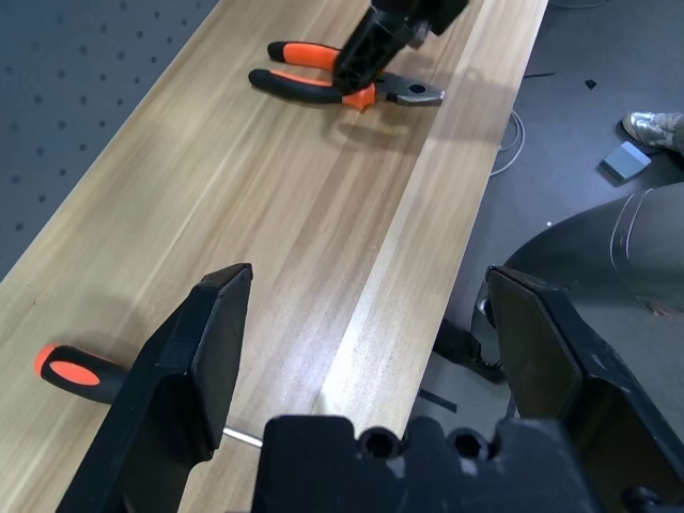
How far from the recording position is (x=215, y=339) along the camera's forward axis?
0.308 ft

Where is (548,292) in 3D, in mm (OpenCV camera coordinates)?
(50, 9, 99)

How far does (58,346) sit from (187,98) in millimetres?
215

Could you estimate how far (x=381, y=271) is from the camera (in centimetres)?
27.4

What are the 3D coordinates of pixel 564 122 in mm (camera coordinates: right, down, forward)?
(569, -335, 1041)

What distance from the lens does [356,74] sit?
293 mm

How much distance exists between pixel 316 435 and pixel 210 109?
0.333 meters

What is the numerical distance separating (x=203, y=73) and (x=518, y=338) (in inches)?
13.79

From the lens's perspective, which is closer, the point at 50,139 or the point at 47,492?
the point at 47,492

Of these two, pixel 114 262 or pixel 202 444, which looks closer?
pixel 202 444

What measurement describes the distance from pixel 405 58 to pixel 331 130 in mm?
97

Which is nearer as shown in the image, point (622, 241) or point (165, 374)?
point (165, 374)

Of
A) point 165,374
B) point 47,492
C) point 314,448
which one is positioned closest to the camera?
point 314,448

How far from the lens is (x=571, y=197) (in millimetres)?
957

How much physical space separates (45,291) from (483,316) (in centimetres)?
48.0

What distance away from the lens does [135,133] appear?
337 mm

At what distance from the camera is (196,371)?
81 millimetres

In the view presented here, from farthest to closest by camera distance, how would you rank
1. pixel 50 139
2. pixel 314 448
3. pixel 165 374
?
1. pixel 50 139
2. pixel 165 374
3. pixel 314 448

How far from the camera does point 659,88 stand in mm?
1064

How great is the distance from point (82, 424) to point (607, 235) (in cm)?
39.7

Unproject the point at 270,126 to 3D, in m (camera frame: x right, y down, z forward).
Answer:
(-0.053, -0.102, 0.330)

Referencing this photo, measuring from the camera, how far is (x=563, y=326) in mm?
88

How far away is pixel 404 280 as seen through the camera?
0.887ft
